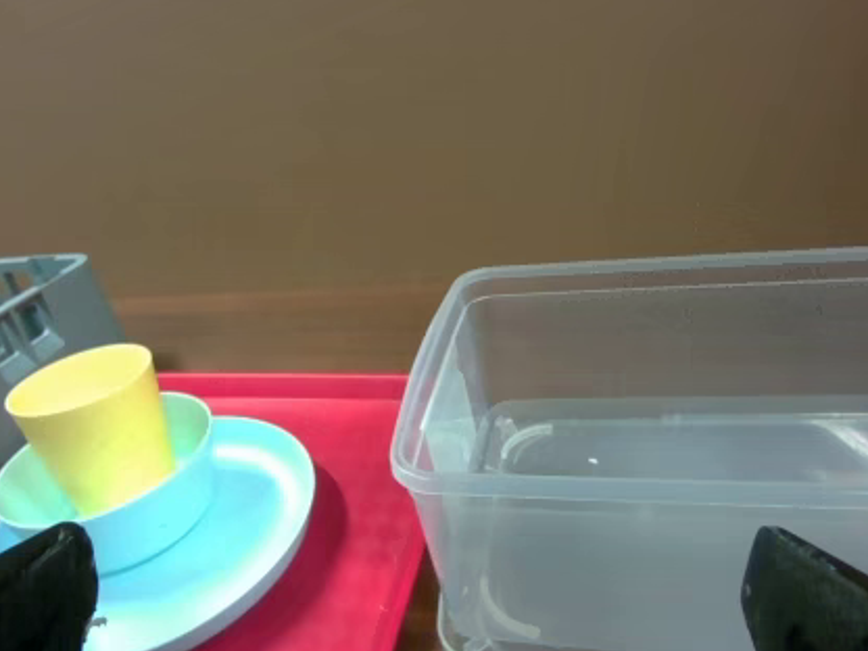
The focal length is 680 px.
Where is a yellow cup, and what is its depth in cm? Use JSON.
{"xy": [84, 405], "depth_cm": 33.3}
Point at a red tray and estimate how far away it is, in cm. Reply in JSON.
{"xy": [316, 633], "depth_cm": 30.2}
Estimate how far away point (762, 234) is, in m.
0.555
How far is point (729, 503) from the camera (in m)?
0.216
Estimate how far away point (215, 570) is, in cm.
33.8
